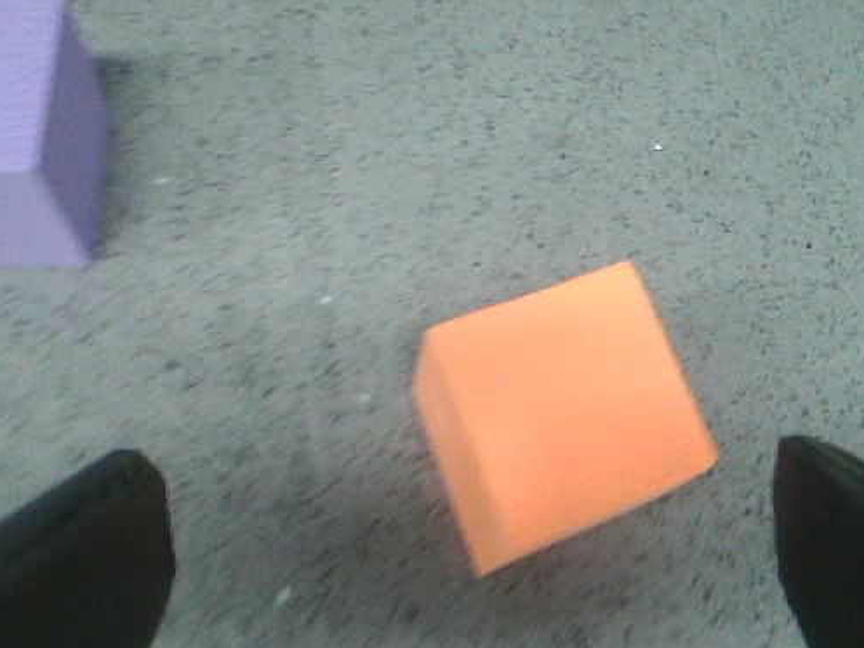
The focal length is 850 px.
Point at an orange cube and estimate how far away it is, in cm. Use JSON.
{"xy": [562, 419], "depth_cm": 21.0}
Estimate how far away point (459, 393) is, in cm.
21.0
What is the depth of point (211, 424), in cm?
26.0
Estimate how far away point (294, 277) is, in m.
0.282
